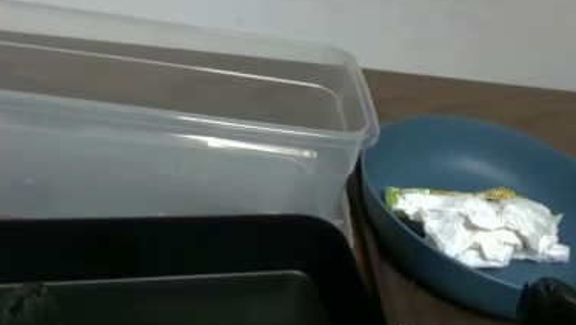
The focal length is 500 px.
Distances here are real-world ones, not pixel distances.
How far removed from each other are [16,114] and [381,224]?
9.07 inches

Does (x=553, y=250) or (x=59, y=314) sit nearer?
(x=59, y=314)

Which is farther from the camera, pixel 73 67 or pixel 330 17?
pixel 330 17

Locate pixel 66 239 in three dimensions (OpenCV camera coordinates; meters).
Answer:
(-0.127, 0.044, 0.289)

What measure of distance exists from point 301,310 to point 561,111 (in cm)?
48.7

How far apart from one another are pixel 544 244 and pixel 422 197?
0.096 m

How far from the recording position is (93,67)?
1.292 feet

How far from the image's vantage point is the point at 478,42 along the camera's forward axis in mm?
630

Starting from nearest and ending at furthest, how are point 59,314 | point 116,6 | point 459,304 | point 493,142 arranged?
point 59,314 < point 459,304 < point 493,142 < point 116,6

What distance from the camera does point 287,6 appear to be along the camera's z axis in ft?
1.907

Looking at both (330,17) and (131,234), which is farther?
(330,17)

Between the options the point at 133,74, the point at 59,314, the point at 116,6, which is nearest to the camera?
the point at 59,314

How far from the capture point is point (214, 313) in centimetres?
29.3

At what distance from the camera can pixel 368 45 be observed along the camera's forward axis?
2.027 ft

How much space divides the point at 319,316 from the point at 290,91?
17.8 centimetres

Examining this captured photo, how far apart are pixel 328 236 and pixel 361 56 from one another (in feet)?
1.208

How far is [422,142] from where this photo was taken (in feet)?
1.417

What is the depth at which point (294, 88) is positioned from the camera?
39.8 cm

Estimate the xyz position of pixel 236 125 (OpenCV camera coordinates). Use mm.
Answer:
(-29, -21, 279)

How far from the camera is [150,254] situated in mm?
302

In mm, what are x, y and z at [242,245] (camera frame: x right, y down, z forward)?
(-28, 51, 311)

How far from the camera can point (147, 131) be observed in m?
0.284

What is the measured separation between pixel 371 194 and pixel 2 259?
0.742 ft
